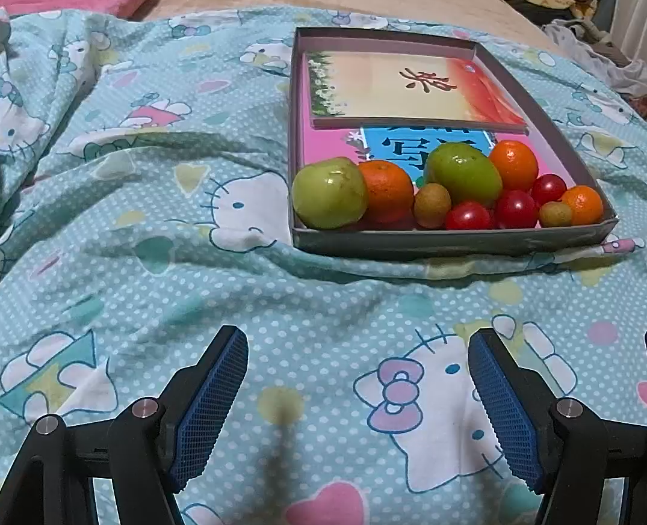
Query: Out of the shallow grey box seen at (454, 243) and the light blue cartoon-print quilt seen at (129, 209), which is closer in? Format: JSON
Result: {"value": "shallow grey box"}
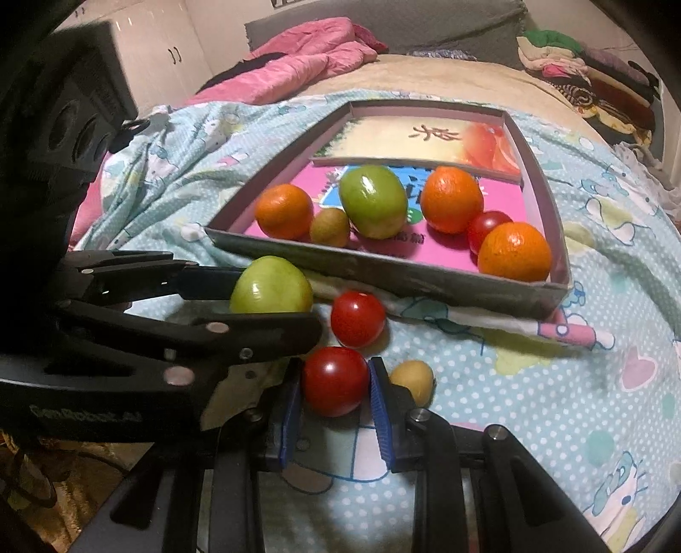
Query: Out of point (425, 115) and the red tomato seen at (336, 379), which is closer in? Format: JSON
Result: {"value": "red tomato seen at (336, 379)"}
